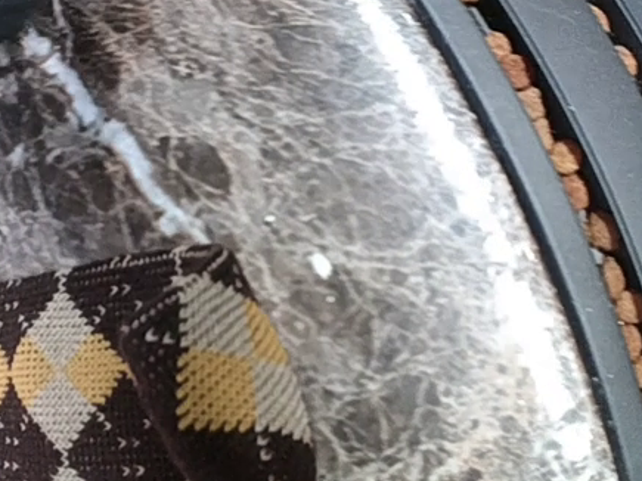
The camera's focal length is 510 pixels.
What's the depth to the point at 436,223? -> 9.9 centimetres
What's the as-the-crow-flies distance from the point at 515,161 to the point at 418,67? -> 2.8 centimetres
The point at 225,261 is how far from the point at 436,223? -> 4.2 centimetres
Depth reading at the point at 515,161? -> 9.8 centimetres
nearer the camera? the point at 238,428 or the point at 418,67 -> the point at 238,428
How far away does the point at 225,261 sit from the point where this was shot? -> 9.9 centimetres
